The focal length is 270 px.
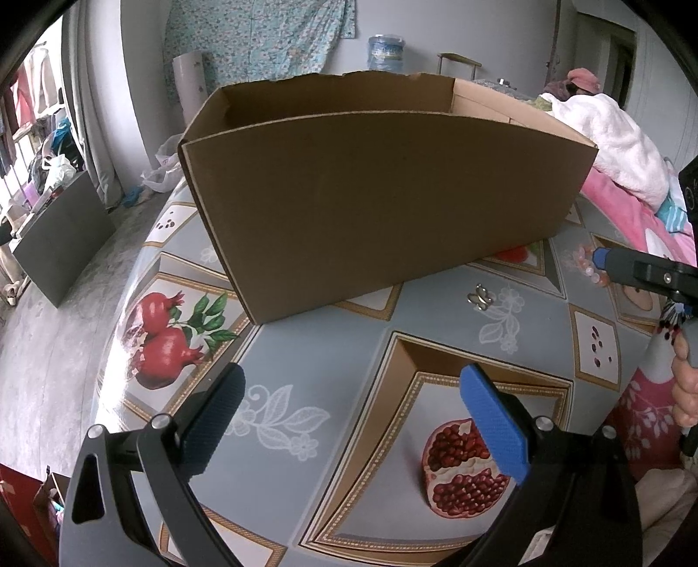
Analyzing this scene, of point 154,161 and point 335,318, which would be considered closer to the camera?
point 335,318

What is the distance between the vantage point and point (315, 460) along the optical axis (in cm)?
11.1

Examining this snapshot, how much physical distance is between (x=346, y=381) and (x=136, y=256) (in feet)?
3.90

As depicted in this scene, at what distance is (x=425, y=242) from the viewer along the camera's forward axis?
0.15 m

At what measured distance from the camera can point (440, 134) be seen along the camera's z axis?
9.3cm

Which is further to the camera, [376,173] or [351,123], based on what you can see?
[376,173]

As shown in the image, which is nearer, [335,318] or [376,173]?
[376,173]

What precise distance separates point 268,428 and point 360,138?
13.7 cm

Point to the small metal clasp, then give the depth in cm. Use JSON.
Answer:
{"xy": [480, 299], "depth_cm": 17.0}

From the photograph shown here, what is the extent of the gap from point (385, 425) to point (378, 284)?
0.279 feet

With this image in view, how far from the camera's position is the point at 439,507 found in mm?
97

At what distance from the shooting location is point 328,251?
12.9 centimetres

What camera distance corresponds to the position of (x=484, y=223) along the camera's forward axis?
0.15 metres

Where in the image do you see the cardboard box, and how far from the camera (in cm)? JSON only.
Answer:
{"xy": [384, 196], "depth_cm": 11.3}

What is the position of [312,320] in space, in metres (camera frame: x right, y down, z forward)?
(-0.022, 0.016, 0.160)

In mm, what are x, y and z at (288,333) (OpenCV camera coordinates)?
(-36, 24, 154)

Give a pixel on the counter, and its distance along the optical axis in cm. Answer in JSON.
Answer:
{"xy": [331, 349], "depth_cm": 14.8}

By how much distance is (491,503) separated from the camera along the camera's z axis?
0.10 meters

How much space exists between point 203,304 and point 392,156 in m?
0.15

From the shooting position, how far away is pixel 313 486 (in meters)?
0.10
